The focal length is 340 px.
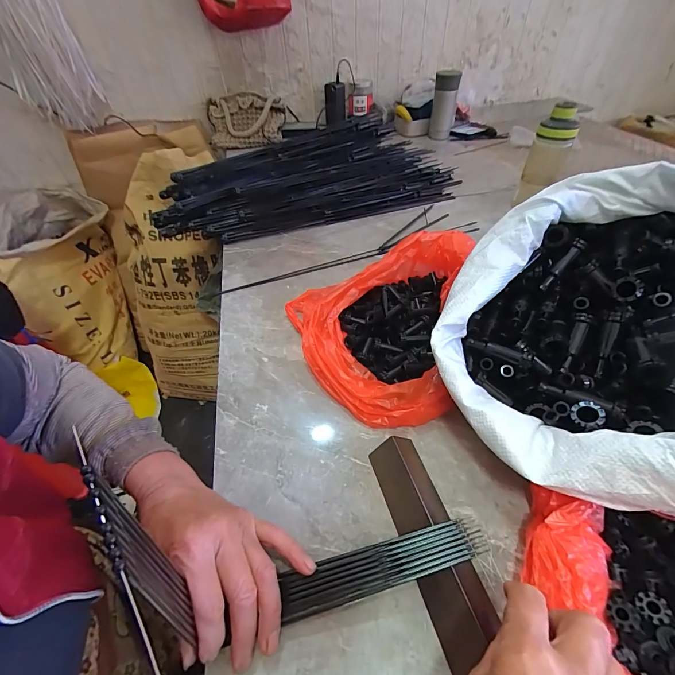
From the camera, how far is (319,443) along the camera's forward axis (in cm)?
36.7

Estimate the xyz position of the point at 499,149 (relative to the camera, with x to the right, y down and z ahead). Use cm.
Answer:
(50.8, -58.9, 105.4)

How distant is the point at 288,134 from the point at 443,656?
4.614ft

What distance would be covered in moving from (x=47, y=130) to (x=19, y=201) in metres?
0.314

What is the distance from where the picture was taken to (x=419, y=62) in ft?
4.031

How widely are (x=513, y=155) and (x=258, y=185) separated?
797 millimetres

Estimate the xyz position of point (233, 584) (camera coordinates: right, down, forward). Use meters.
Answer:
(-0.074, 0.176, 0.240)

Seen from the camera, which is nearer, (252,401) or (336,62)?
(252,401)

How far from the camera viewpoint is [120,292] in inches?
56.90

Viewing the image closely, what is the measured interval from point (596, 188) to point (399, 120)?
100.5cm

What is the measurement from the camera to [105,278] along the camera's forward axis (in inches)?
53.93

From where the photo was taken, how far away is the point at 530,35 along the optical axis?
1.202 metres

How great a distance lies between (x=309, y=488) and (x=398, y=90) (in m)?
1.379

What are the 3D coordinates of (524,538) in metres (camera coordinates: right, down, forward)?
(0.164, 0.176, 0.294)

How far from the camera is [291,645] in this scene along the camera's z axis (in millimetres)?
254

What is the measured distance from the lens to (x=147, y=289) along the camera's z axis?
1080mm

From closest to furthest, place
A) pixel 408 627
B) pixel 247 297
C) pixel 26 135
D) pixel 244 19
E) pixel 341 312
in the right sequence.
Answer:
pixel 408 627
pixel 341 312
pixel 247 297
pixel 244 19
pixel 26 135

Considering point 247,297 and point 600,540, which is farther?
point 247,297

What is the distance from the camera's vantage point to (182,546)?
0.241 metres

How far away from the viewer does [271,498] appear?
0.329 m

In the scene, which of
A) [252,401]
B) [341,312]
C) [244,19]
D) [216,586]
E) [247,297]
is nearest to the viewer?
[216,586]

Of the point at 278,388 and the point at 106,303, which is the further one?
the point at 106,303

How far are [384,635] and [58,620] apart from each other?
0.228m
